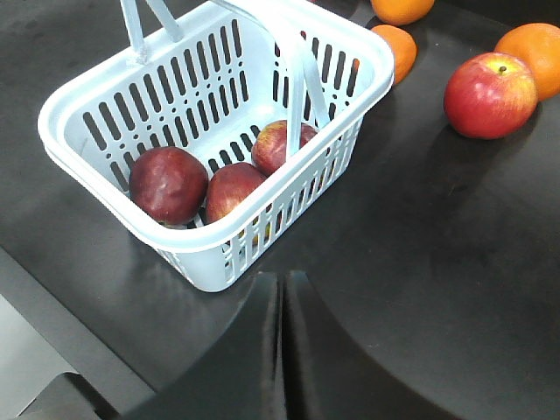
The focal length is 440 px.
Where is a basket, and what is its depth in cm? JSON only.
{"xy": [374, 51], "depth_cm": 39.3}
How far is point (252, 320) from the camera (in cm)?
9.0
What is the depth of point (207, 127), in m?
0.506
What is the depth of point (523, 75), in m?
0.444
